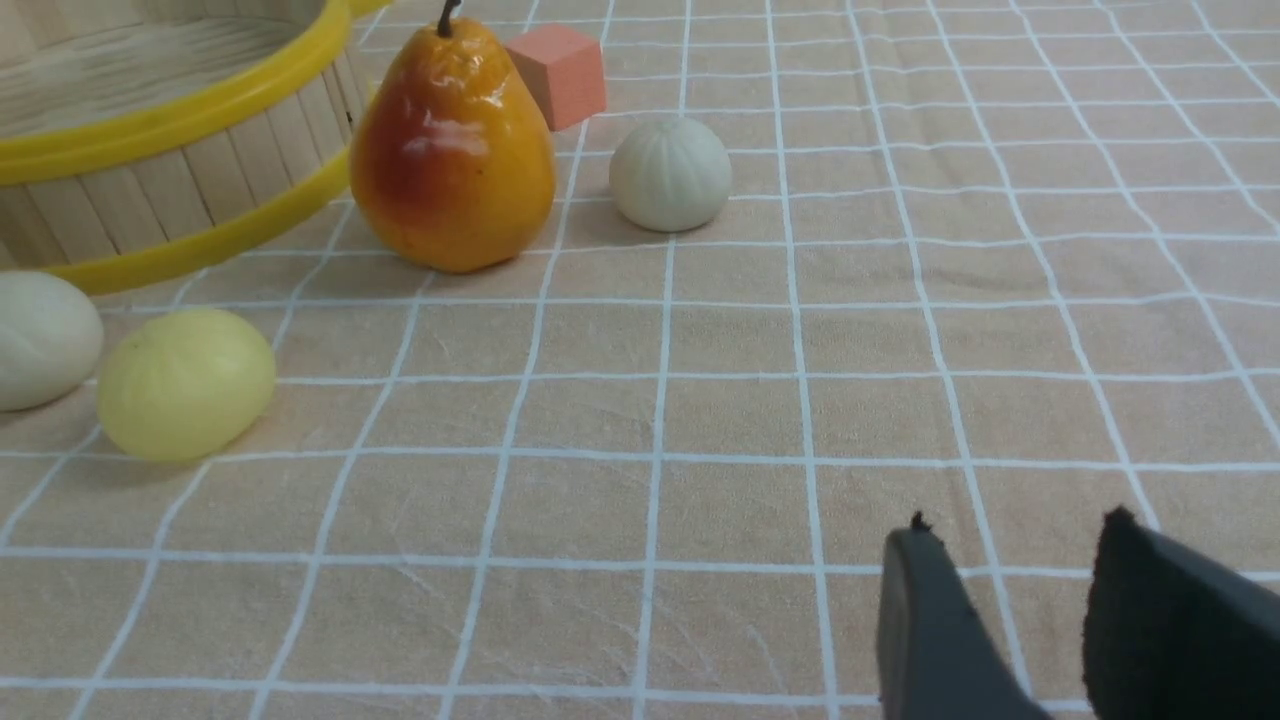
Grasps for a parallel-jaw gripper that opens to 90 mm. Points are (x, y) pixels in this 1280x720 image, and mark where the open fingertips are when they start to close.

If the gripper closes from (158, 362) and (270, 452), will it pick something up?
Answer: Yes

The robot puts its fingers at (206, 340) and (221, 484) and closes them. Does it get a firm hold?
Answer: Yes

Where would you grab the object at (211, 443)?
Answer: [[92, 454], [304, 365]]

